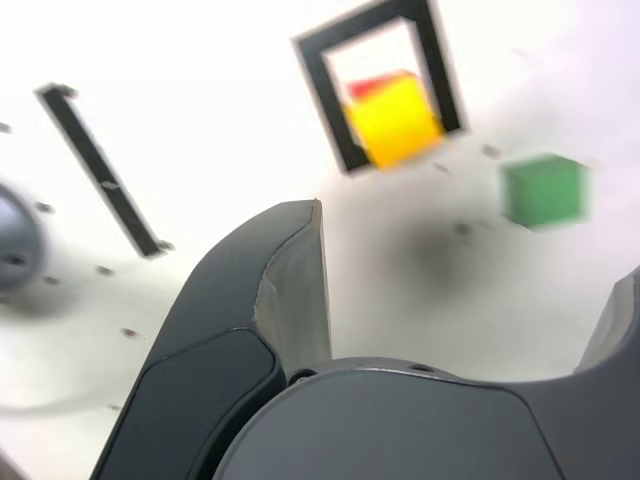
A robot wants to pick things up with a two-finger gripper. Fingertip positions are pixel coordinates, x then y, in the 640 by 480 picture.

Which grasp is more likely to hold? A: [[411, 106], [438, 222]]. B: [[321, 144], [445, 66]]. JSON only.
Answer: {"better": "B", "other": "finger_hits_object"}

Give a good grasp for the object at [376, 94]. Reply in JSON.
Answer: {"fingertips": [[343, 142], [433, 93]]}

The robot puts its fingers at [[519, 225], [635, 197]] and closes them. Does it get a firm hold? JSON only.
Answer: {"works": false, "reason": "finger_hits_object"}

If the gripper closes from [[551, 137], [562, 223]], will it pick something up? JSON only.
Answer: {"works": true}

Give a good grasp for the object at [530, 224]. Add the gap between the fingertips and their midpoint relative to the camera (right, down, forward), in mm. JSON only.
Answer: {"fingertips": [[508, 231], [571, 143]], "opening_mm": 77, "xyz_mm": [170, -39, 298]}

